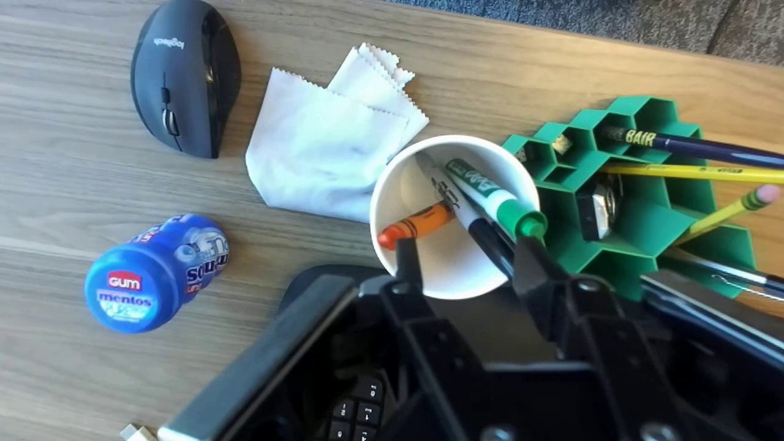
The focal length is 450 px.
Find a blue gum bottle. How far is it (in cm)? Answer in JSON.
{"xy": [159, 269], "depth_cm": 26.8}
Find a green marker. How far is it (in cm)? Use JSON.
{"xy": [495, 198], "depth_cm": 23.3}
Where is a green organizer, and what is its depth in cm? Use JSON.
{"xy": [642, 220], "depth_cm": 28.4}
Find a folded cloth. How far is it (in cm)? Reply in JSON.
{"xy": [330, 141], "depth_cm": 33.0}
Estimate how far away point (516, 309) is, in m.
0.34
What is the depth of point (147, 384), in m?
0.40
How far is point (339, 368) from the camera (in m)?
0.12
